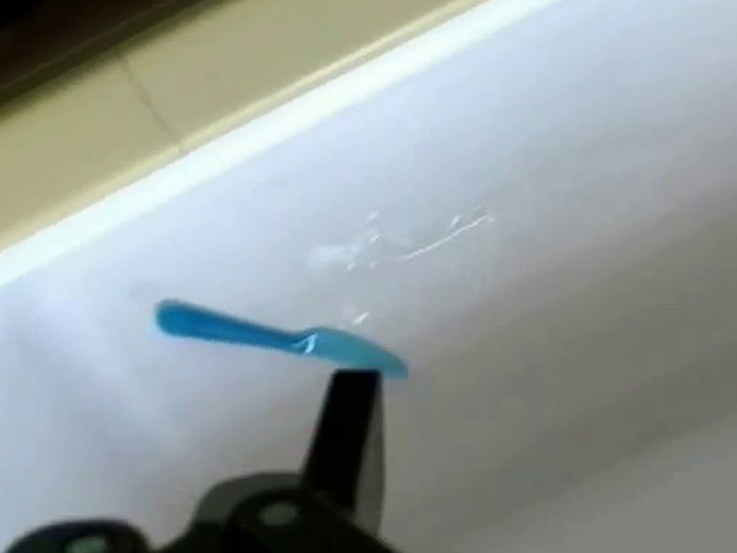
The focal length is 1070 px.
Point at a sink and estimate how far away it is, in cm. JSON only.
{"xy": [631, 149], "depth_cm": 69.7}
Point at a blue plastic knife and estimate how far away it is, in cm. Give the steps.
Location: (280, 338)
Edges: (154, 313), (403, 361)
Size in the image = √((403 − 154)² + (361 − 313)²) = 254 px
Physical size ≈ 17.0 cm
Depth = focal length × physical size / size in the image = 1070 × 17.0 / 254 = 71.6 cm
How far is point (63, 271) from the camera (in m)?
0.673
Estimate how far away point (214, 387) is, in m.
0.739
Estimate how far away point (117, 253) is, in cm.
68.3
